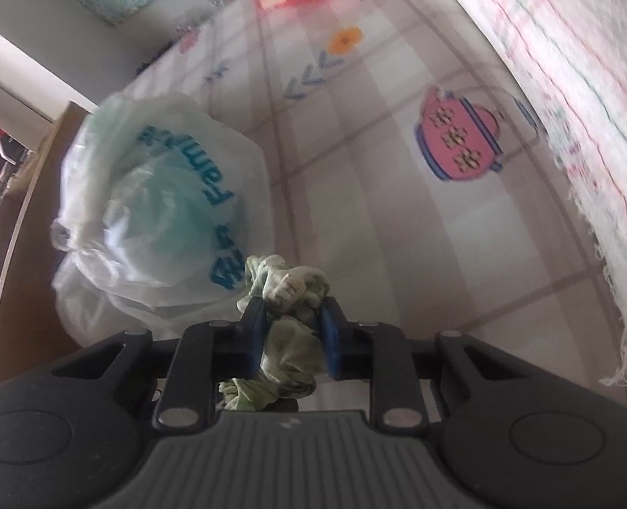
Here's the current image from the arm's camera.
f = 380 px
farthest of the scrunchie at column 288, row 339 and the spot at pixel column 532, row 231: spot at pixel column 532, row 231
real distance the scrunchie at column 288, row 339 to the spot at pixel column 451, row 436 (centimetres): 7.8
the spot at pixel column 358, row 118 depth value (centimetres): 24.7
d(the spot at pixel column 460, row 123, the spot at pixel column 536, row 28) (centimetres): 7.4
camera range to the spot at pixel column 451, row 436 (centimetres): 5.4
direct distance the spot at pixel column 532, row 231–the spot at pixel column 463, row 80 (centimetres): 11.0
